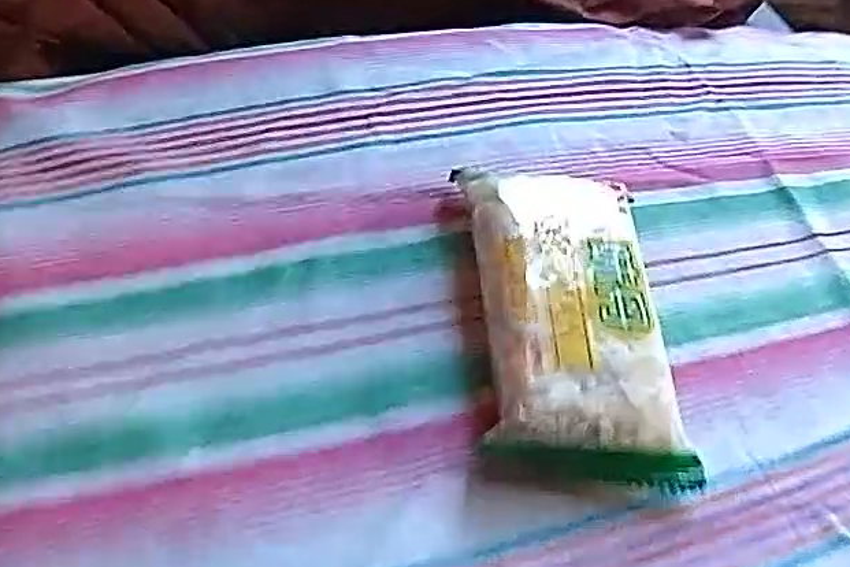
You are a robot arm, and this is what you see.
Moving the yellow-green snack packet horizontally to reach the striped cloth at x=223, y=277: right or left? left
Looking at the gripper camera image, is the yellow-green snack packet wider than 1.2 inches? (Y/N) Y
